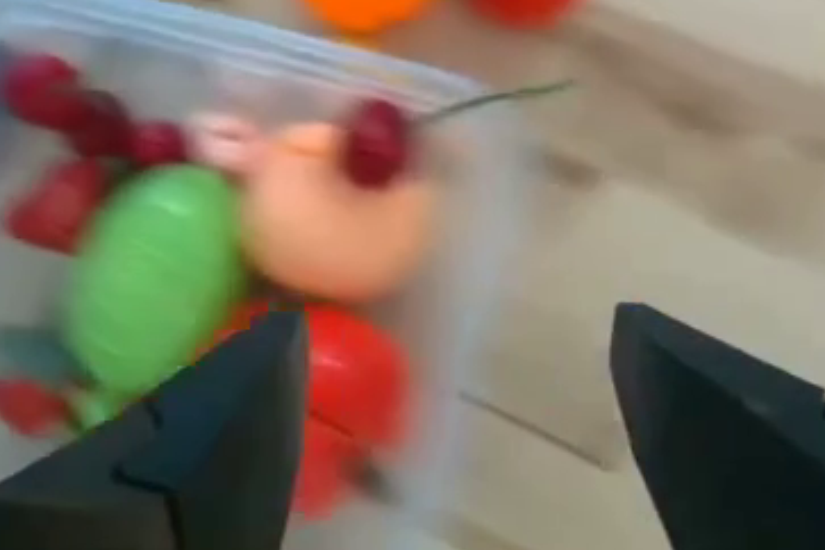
### Is the berry at pixel <380, 130> beyond where the jaws end up after a 0.069 metres advance along their pointing direction? (yes/no)
Yes.

### If you want to line up with the berry at pixel <380, 130>, is it a left or a right move?
left

